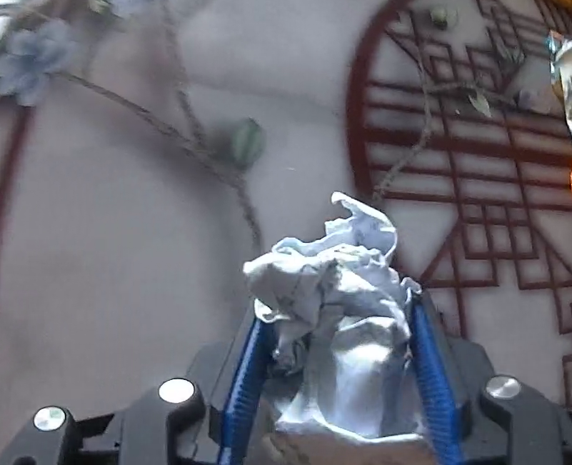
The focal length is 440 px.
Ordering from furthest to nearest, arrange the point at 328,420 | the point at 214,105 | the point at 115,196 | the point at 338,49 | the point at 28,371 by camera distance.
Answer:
the point at 338,49 → the point at 214,105 → the point at 115,196 → the point at 28,371 → the point at 328,420

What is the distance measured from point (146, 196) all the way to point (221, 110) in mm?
62

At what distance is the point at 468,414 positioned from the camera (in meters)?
0.07

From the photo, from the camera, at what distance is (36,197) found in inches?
7.77

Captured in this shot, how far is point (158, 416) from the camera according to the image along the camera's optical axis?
2.92 inches

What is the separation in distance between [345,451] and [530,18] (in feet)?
1.25

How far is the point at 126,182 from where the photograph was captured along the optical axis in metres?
0.21

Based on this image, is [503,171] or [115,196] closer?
[115,196]

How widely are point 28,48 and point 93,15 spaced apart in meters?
0.05

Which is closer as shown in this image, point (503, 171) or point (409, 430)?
point (409, 430)

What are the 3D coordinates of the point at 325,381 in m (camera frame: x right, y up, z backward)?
(0.008, -0.034, -0.095)

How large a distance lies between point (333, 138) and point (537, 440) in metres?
0.20

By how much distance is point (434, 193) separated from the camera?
0.23 metres

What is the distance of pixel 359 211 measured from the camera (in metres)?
0.13

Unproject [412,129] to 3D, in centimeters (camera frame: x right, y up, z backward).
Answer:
(7.3, 6.0, -24.3)

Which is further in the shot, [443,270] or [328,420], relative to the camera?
[443,270]

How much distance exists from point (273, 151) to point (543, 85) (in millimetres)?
221

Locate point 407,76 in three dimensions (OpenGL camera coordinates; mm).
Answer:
(76, 99, -258)

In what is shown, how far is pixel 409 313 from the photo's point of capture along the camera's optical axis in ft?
0.34

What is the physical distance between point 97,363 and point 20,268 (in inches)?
2.36

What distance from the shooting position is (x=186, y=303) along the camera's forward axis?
19.3cm

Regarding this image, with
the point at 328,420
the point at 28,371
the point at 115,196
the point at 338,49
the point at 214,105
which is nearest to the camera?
the point at 328,420

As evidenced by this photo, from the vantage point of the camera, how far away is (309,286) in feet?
0.32
